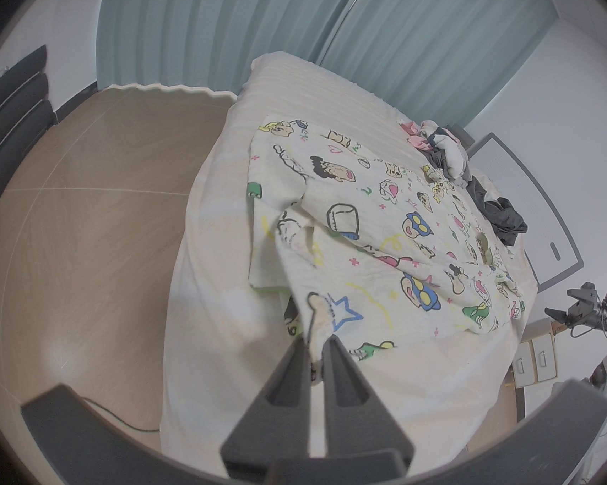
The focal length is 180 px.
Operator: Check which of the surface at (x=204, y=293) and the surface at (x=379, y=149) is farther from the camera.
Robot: The surface at (x=379, y=149)
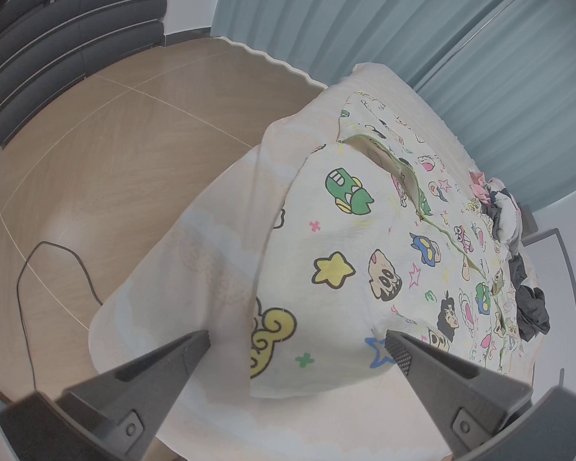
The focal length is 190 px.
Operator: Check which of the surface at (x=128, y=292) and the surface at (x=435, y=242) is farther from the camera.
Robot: The surface at (x=435, y=242)
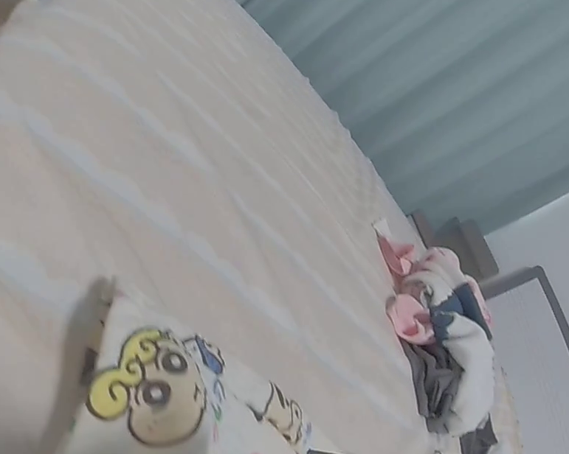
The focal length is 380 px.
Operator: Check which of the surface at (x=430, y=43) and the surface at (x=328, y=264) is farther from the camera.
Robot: The surface at (x=430, y=43)
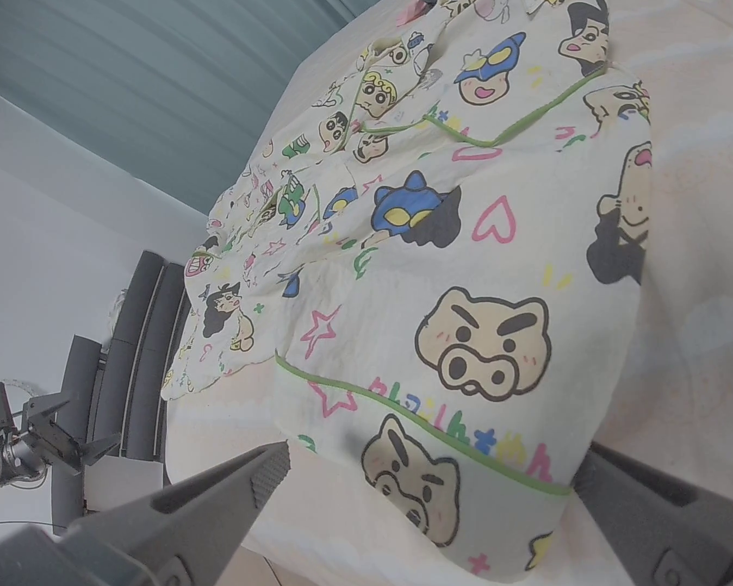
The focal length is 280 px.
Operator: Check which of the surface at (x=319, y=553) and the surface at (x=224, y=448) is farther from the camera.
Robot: The surface at (x=224, y=448)
